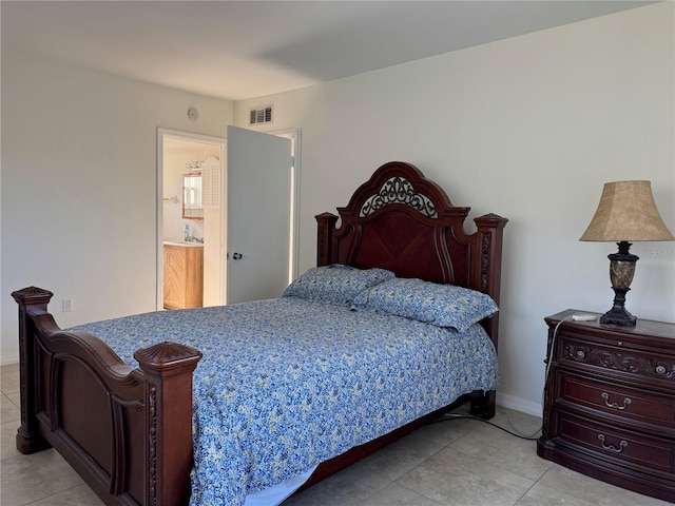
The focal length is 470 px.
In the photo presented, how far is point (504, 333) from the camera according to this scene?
330 centimetres

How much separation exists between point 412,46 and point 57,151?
3.05m

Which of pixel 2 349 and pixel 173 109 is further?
pixel 173 109

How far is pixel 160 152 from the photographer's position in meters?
4.67

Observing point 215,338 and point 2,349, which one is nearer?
point 215,338

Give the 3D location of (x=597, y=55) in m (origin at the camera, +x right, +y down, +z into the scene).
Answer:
(1.57, -1.19, 2.86)

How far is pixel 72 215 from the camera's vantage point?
4129 millimetres

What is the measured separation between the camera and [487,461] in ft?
8.35

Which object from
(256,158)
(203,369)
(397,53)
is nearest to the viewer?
(203,369)

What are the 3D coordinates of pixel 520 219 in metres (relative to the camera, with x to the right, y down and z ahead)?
(1.24, -0.22, 3.20)

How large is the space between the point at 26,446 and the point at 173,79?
3.24 metres

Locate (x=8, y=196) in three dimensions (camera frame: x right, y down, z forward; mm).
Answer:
(-2629, -452, 3787)

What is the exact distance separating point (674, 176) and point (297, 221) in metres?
2.98

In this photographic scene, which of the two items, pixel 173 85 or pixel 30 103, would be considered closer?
pixel 30 103

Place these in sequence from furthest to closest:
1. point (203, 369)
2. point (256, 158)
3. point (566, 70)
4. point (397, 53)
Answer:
point (256, 158) > point (397, 53) > point (566, 70) > point (203, 369)

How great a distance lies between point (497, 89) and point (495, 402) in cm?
214

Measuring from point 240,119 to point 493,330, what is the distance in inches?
139

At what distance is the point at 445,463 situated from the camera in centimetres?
251

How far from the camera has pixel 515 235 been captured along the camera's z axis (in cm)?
323

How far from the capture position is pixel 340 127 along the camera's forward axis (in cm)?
423

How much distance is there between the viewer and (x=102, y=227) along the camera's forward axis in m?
4.32

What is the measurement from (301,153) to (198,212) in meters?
2.99

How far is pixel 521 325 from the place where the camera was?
10.6 feet
